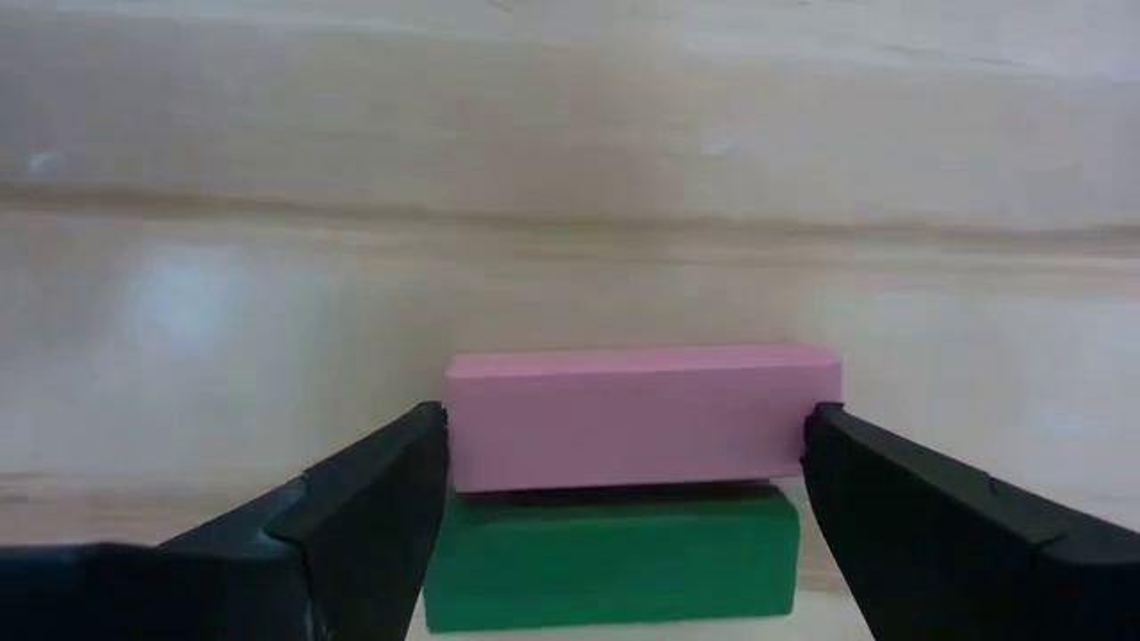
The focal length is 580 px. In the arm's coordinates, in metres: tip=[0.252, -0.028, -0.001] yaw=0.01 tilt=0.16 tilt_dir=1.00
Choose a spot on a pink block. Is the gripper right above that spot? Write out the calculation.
Pink block: pixel (642, 413)
Spot straight below the gripper: (628, 426)
Gap right in the image ≈ 0.001 m
Gap up in the image ≈ 0.004 m
Image right, in the arm's axes = (cos(yaw), sin(yaw)) = (cos(0.01), sin(0.01)) = (1.000, 0.010)
Image up, in the arm's axes = (-sin(yaw), cos(yaw)) = (-0.010, 1.000)
Move = gap right × image right + gap up × image up = 0.001 × (1.000, 0.010) + 0.004 × (-0.010, 1.000) = (0.001, 0.004) m
Goal = tip + move = (0.252, -0.028) + (0.001, 0.004) = (0.253, -0.024) m
Distance to move = √(0.001² + 0.004²) = 0.004 m
Lined up (within 0.02 m)? 0.004 < 0.02, so yes
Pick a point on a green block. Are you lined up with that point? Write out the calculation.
Green block: pixel (606, 556)
Spot straight below the gripper: (628, 426)
Gap right in the image ≈ -0.005 m
Gap up in the image ≈ -0.025 m
Image right, in the arm's axes = (cos(yaw), sin(yaw)) = (cos(0.01), sin(0.01)) = (1.000, 0.010)
Image up, in the arm's axes = (-sin(yaw), cos(yaw)) = (-0.010, 1.000)
Move = gap right × image right + gap up × image up = -0.005 × (1.000, 0.010) + (-0.025) × (-0.010, 1.000) = (-0.005, -0.025) m
Goal = tip + move = (0.252, -0.028) + (-0.005, -0.025) = (0.247, -0.053) m
Distance to move = √((-0.005)² + (-0.025)²) = 0.025 m
Lined up (within 0.02 m)? 0.025 ≥ 0.02, so no
